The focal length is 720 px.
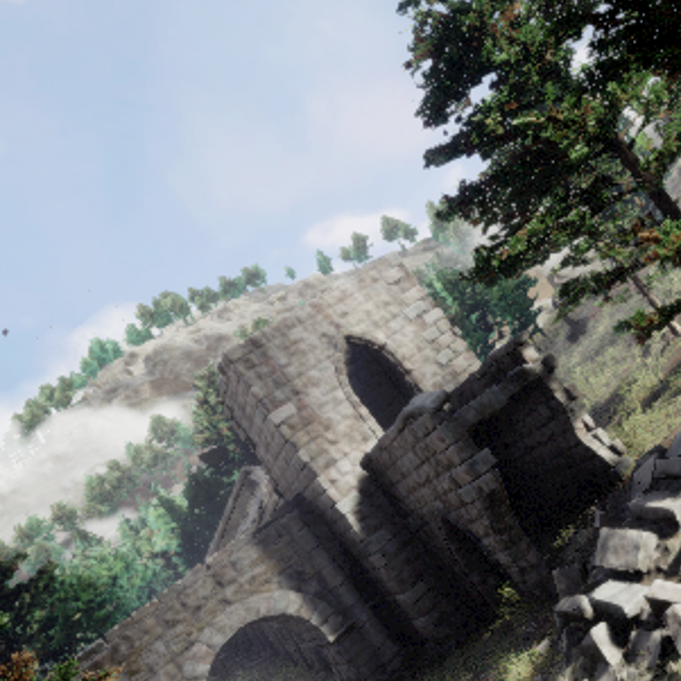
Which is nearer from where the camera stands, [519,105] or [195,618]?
[519,105]

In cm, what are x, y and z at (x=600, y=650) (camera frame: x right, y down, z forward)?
(384, 458, 1013)

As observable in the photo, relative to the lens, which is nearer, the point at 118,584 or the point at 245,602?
the point at 245,602

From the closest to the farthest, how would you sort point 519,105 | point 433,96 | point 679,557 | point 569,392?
1. point 679,557
2. point 519,105
3. point 433,96
4. point 569,392

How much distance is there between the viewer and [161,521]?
63.9 meters

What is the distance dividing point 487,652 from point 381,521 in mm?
4573

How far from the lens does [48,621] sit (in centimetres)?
4471

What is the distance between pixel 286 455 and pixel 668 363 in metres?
11.3

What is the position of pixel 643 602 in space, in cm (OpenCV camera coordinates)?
(445, 387, 996)

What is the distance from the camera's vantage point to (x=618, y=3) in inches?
158

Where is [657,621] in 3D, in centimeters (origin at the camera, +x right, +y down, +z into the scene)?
(442, 394, 945)

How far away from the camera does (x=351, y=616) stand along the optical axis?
2066 centimetres

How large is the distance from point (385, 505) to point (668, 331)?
1102 cm

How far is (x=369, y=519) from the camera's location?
63.2 ft

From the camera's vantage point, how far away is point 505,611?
16360mm

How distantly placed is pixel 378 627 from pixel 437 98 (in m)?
14.7

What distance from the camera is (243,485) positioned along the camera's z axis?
43955 mm

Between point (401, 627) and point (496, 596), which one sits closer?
point (496, 596)

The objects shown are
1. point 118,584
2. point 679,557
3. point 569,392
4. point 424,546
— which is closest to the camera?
point 679,557

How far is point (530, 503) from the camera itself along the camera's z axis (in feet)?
65.5

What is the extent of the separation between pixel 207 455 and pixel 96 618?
44.1ft

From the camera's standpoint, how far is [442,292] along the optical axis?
6810 cm

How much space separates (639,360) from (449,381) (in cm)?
748
